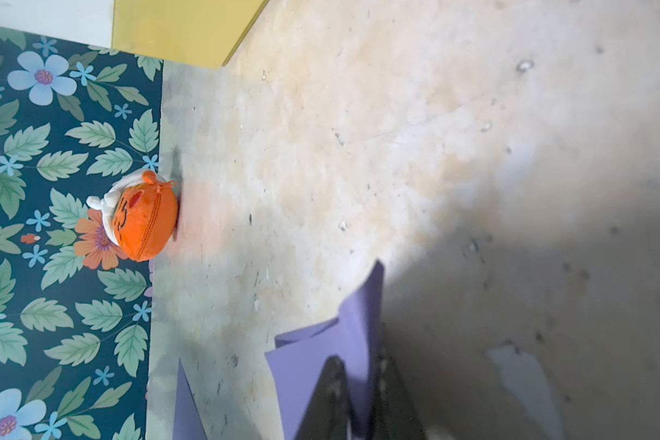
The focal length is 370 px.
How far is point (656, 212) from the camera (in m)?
0.062
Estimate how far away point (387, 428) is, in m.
0.070
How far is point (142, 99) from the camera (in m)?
0.733
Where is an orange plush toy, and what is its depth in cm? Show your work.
Position in the image: (140, 205)
Edges: (122, 178), (164, 245)
Size in pixels = √((164 - 122)² + (245 - 178)²) = 79 px
Actual size ≈ 9.3 cm
Depth = focal length × actual size / size in pixels = 370 × 9.3 / 79 = 43.6 cm
